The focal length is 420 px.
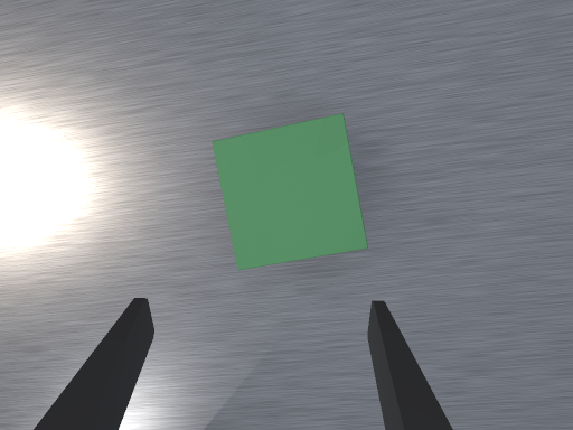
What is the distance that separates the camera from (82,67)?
0.792 feet

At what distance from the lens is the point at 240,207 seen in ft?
0.59

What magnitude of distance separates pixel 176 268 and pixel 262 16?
0.489ft

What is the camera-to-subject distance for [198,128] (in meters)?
0.24

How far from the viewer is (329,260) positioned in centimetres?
23.3

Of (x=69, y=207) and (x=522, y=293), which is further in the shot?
(x=69, y=207)

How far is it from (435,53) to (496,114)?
4.5 cm

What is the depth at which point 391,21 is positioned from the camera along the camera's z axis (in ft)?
0.72

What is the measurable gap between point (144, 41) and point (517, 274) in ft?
0.79

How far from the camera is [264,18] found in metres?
0.23

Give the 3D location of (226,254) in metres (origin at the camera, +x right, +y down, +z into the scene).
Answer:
(-0.034, 0.023, 0.240)

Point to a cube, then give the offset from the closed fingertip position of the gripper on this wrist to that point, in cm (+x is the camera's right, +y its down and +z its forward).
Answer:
[290,193], offset (1.0, -3.9, 5.0)

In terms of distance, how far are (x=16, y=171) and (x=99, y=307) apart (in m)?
0.10

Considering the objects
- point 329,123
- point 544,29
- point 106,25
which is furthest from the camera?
point 106,25

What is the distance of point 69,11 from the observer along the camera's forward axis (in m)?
0.24

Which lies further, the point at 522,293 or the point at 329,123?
the point at 522,293

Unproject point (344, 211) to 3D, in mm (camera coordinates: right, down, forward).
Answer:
(24, -2, 173)

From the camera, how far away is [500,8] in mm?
212
